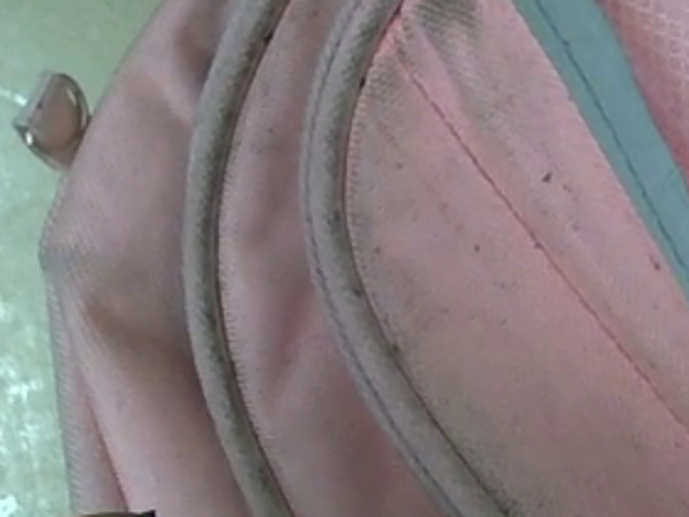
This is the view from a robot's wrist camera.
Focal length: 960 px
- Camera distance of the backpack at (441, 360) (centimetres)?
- Maybe 12.9 centimetres.
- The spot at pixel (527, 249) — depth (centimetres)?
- That's 12.7 centimetres.
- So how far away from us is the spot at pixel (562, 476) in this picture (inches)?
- The depth is 5.0 inches.
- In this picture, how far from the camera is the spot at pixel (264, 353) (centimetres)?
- Its depth is about 13.9 centimetres.
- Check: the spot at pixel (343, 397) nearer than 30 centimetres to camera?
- yes
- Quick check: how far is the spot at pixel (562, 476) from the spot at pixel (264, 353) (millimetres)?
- Straight line: 45 millimetres.
